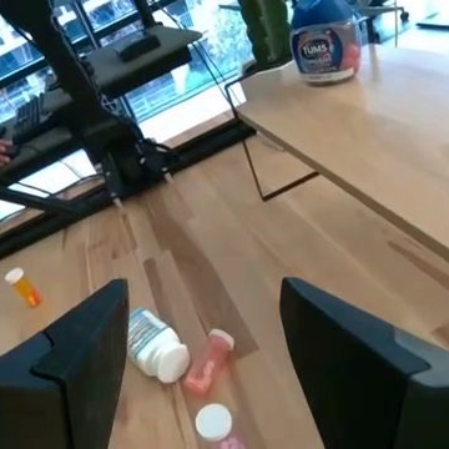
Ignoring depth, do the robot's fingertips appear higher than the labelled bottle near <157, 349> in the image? yes
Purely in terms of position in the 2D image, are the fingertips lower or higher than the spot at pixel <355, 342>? higher
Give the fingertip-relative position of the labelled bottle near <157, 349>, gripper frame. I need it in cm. 2.6 centimetres left, 20.1 centimetres down, 23.7 centimetres forward
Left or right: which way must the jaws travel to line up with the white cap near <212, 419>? right
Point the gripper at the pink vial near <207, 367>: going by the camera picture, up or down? down
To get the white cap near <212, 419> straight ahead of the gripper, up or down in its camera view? down
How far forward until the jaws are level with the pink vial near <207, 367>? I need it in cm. 23.0 centimetres
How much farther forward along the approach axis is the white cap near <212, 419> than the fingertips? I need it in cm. 13.2 centimetres
